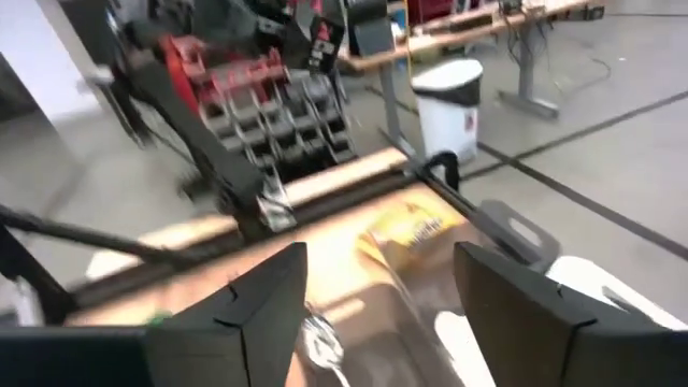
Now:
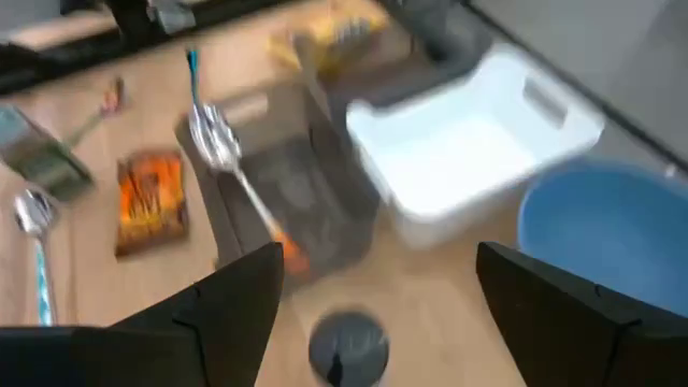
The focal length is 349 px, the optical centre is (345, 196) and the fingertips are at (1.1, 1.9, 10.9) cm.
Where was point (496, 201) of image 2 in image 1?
out of view
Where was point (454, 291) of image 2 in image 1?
out of view
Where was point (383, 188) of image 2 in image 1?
out of view
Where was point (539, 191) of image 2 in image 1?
out of view
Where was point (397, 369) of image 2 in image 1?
out of view
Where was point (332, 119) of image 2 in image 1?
[420, 319]
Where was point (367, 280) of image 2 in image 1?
out of view
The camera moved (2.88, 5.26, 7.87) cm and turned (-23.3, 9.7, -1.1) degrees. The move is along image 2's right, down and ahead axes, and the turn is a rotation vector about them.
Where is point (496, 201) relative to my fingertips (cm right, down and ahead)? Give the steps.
In image 1: out of view, so can't triangulate
Estimated depth ≈ 30.0 cm
Right of the camera = (x - centre x) · depth / focal length = (496 - 345) · 30.0 / 349 = 13.0 cm
Down from the camera = (y - centre y) · depth / focal length = (201 - 196) · 30.0 / 349 = 0.4 cm
From the fingertips = (right, down, depth) - fingertips = (13.0, 0.4, 30.0) - (1.1, 1.9, 10.9) = (11.9, -1.5, 19.1) cm
Between the fingers? no
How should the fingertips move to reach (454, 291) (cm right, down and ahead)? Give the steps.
In image 1: out of view, so can't triangulate
Estimated depth ≈ 31.2 cm
Right of the camera = (x - centre x) · depth / focal length = (454 - 345) · 31.2 / 349 = 9.7 cm
Down from the camera = (y - centre y) · depth / focal length = (291 - 196) · 31.2 / 349 = 8.5 cm
From the fingertips = (right, down, depth) - fingertips = (9.7, 8.5, 31.2) - (1.1, 1.9, 10.9) = (8.6, 6.6, 20.3) cm
Between the fingers? no
